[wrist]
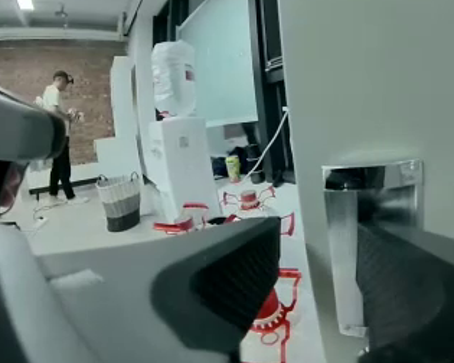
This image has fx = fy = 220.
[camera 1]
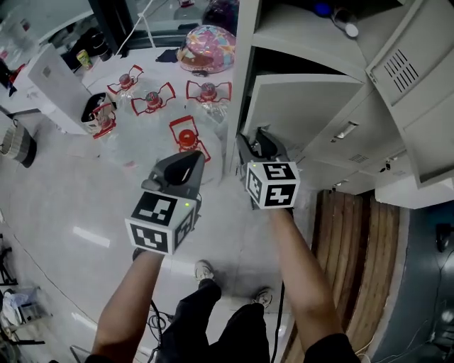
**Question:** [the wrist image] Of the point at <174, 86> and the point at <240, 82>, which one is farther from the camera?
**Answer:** the point at <240, 82>

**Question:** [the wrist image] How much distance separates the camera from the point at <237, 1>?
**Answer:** 4.5 feet

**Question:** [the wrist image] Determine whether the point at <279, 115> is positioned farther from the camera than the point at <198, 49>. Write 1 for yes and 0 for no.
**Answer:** 0

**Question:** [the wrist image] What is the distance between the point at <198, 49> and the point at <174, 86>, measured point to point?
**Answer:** 3.6 feet

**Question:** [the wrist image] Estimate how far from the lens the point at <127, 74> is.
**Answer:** 10.7 feet

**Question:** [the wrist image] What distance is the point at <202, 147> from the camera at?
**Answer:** 4.5 feet

